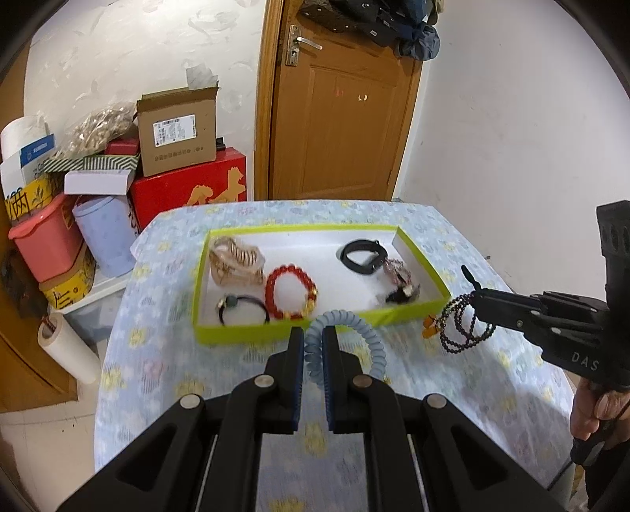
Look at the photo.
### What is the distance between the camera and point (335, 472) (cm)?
approximately 13.8 cm

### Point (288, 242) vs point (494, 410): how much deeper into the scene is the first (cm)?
approximately 15.9 cm

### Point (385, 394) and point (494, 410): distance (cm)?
approximately 22.7 cm

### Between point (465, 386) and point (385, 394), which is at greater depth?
point (465, 386)

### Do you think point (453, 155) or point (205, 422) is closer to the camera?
point (205, 422)

